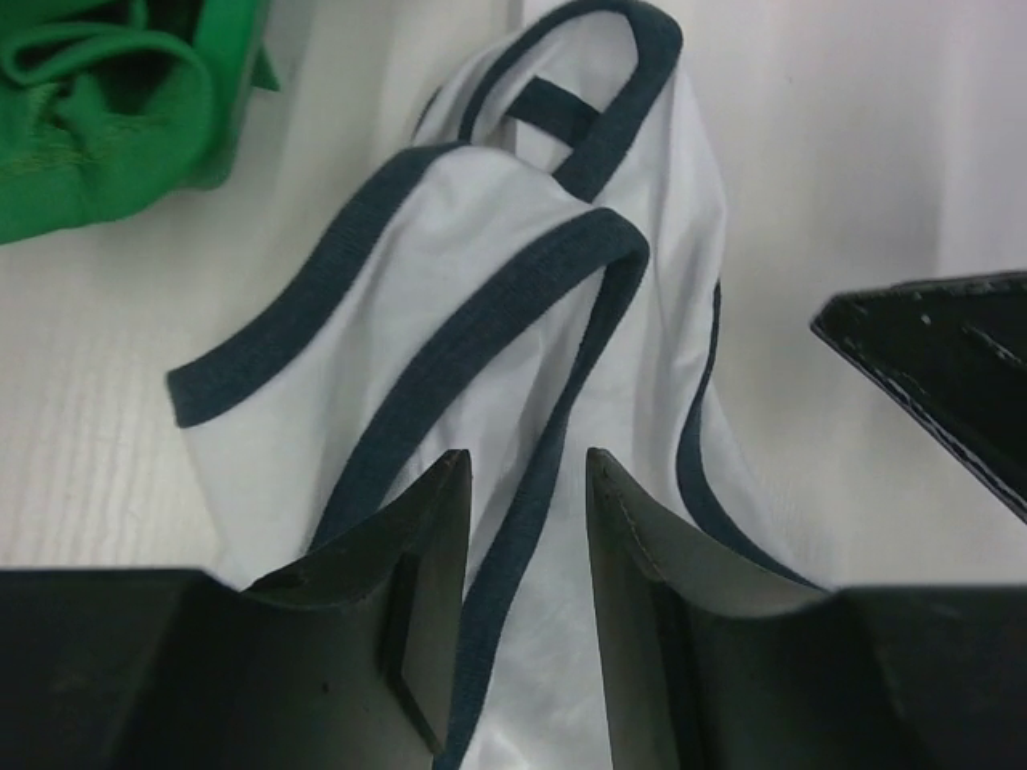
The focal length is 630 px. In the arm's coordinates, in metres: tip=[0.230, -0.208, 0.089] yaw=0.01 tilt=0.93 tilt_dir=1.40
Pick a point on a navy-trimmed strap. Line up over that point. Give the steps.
Navy-trimmed strap: pixel (227, 376)
Spot straight below the gripper: (500, 456)
Error right in the picture: about -0.073 m
Error up in the picture: about 0.023 m
Picture right, in the arm's axes = (cos(yaw), sin(yaw)) = (cos(0.01), sin(0.01)) = (1.000, 0.010)
Picture up, in the arm's axes = (-sin(yaw), cos(yaw)) = (-0.010, 1.000)
Move = error right * picture right + error up * picture up = -0.073 * (1.000, 0.010) + 0.023 * (-0.010, 1.000) = (-0.073, 0.022) m
New position = tip + move = (0.230, -0.208) + (-0.073, 0.022) = (0.157, -0.186) m
Distance to move = sqrt((-0.073)^2 + 0.022^2) = 0.076 m
Lined up already (within 0.02 m)? 0.076 >= 0.02, so no
